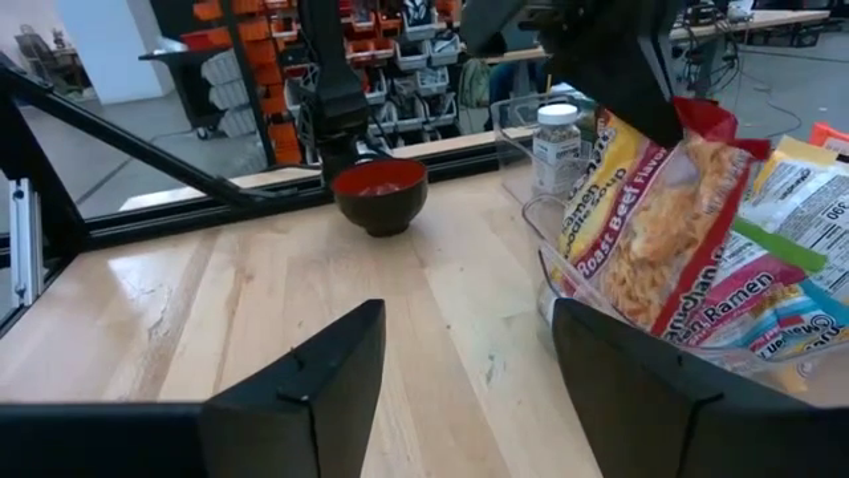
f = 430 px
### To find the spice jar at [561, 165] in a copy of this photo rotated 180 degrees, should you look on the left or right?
left

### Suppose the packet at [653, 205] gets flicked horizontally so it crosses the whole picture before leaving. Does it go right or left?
left

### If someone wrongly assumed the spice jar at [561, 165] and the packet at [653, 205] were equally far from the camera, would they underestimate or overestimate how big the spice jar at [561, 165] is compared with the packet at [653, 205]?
underestimate

